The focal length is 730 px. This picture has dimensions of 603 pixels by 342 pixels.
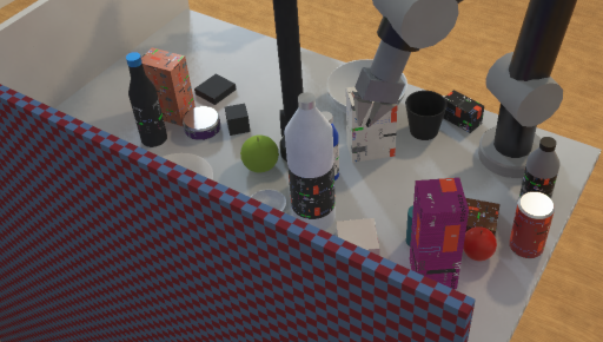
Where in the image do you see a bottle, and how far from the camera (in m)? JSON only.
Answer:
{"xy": [311, 164], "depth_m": 1.331}

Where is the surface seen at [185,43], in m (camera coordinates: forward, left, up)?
(1.952, 0.309, 0.341)

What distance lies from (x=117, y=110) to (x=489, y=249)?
938 millimetres

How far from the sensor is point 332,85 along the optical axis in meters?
1.717

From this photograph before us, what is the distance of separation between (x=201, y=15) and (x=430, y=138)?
78.6cm

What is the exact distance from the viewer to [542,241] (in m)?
1.354

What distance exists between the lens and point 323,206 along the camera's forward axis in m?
1.419

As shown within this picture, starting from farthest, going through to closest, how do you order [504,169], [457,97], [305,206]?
[457,97], [504,169], [305,206]

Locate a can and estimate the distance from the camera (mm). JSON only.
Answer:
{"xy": [531, 224], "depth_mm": 1319}

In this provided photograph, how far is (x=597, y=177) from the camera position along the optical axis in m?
2.692

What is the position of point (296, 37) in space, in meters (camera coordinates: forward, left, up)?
(1.349, 0.010, 0.248)

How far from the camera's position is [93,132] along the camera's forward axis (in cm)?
94.9

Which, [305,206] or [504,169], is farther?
[504,169]

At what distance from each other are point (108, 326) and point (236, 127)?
52.6 centimetres

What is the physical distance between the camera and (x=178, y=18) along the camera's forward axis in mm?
2038

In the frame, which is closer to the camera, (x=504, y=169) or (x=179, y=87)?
(x=504, y=169)

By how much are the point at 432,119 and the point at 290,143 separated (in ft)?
1.336

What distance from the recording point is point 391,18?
1190 millimetres

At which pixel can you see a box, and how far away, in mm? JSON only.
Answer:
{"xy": [463, 111], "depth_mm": 1620}

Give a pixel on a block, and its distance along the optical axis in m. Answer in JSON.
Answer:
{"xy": [237, 119], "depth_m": 1.654}

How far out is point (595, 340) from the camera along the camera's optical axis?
2222 mm
